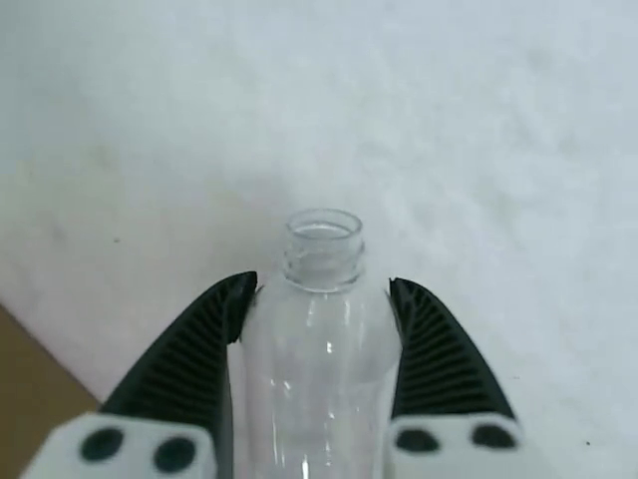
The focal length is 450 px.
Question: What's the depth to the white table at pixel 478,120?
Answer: 0.130 m

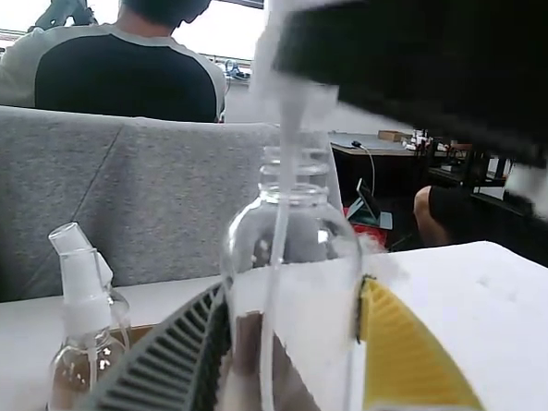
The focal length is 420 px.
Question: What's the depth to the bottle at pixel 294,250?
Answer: 0.112 m

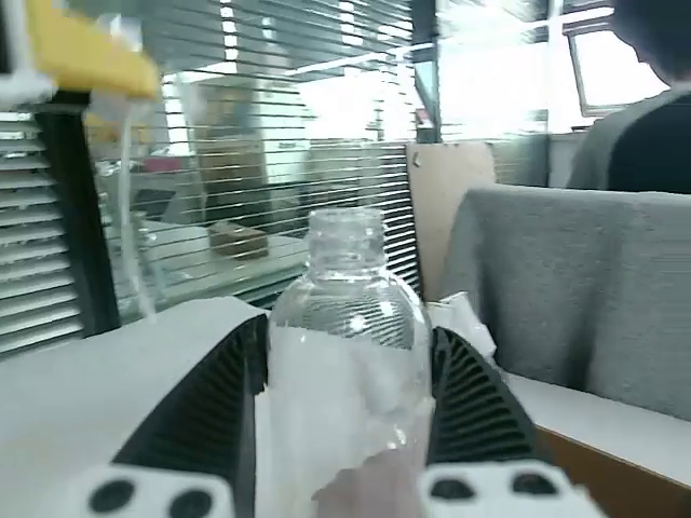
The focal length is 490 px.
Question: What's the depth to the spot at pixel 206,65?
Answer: 0.824 m

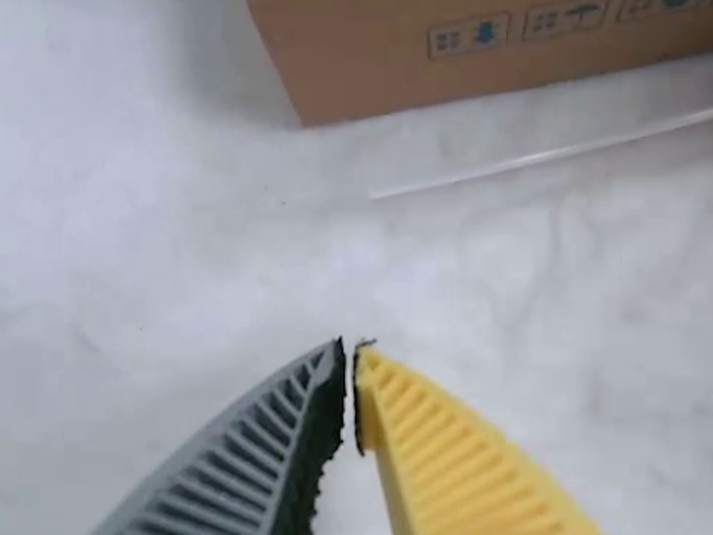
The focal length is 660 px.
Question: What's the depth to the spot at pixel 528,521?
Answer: 0.088 m

